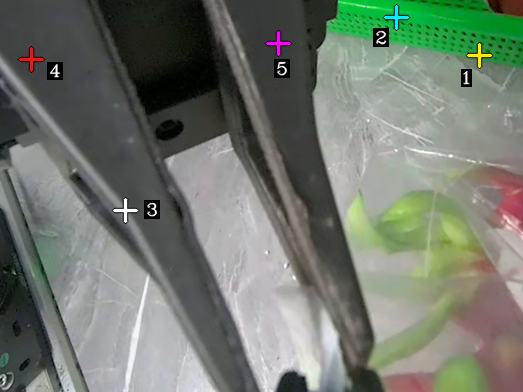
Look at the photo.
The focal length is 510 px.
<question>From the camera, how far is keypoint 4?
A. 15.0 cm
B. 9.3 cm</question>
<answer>B. 9.3 cm</answer>
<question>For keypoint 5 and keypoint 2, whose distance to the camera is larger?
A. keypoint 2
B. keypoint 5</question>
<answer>A. keypoint 2</answer>
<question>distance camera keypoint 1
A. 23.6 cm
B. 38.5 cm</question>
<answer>B. 38.5 cm</answer>
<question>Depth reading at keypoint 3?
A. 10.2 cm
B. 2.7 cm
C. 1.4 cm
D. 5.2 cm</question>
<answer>A. 10.2 cm</answer>
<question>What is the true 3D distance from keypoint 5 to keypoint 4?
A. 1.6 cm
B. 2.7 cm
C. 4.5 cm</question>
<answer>C. 4.5 cm</answer>
